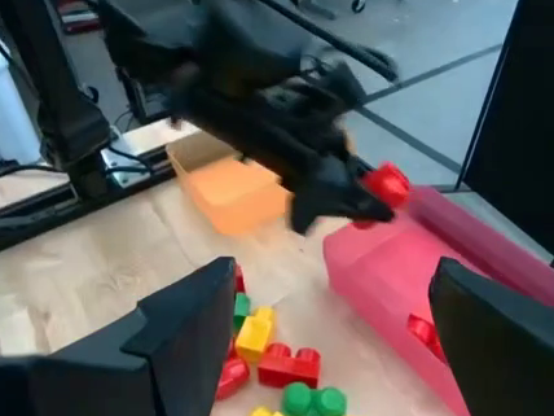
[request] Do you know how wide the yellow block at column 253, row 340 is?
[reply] Roughly 36 millimetres.
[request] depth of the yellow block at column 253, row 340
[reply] Roughly 448 millimetres.
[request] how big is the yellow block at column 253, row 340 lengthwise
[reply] Roughly 61 millimetres.
